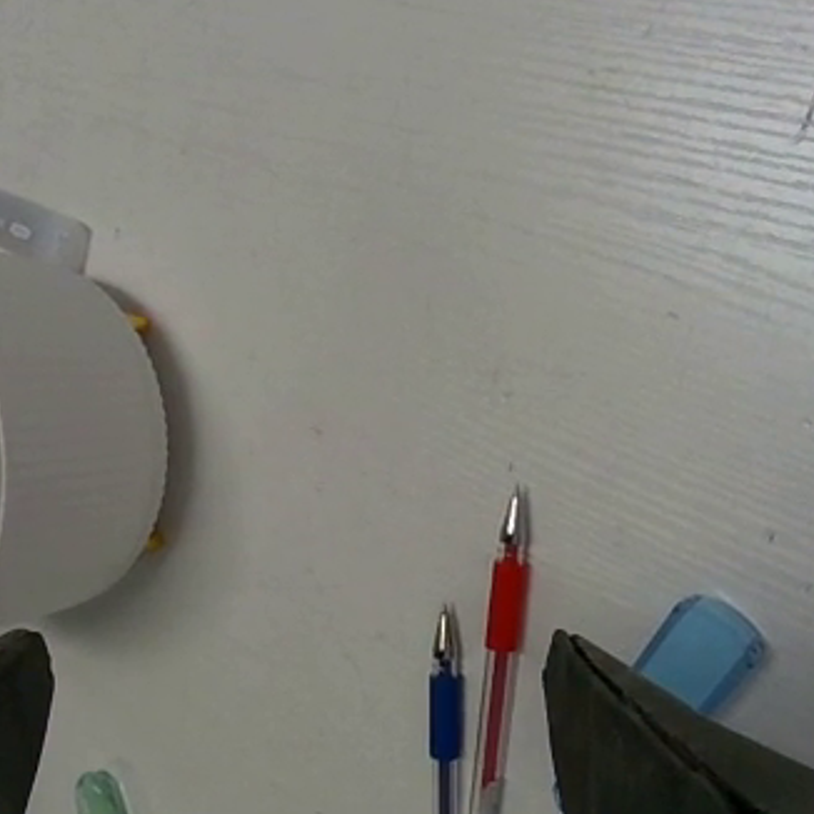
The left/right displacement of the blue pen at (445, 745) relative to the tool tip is 0.043 metres to the right.
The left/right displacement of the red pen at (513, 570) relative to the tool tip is 0.062 metres to the right.
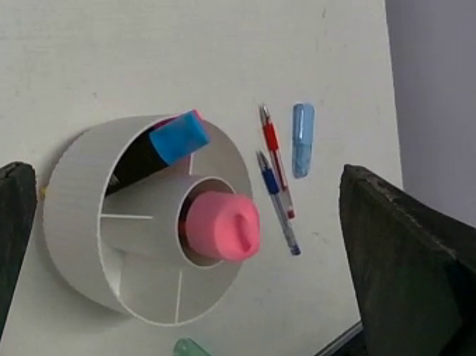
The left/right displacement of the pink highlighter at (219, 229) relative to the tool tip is 0.014 metres to the right.
